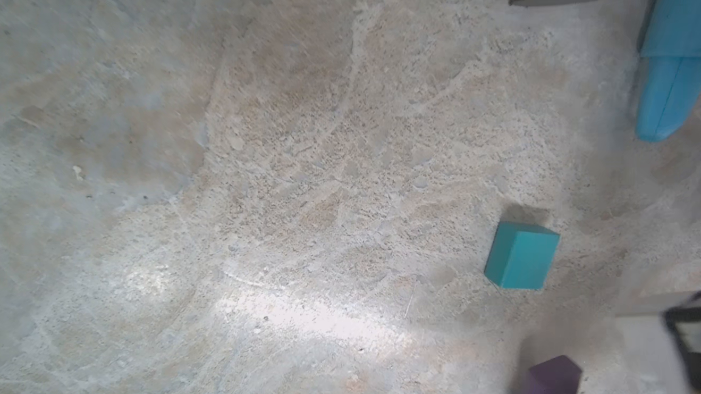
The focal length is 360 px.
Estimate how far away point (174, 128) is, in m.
0.132
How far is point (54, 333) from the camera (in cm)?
14.4
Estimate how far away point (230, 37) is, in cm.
12.7
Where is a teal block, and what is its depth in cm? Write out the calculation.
Position in the image: (525, 244)
Edge pixels: (511, 288), (530, 224)
Size in the image = √((530 − 511)² + (288 − 224)²) = 67 px
Real size ≈ 3.3 cm
Depth = focal length × real size ÷ size in the image = 360 × 3.3 ÷ 67 = 17.7 cm
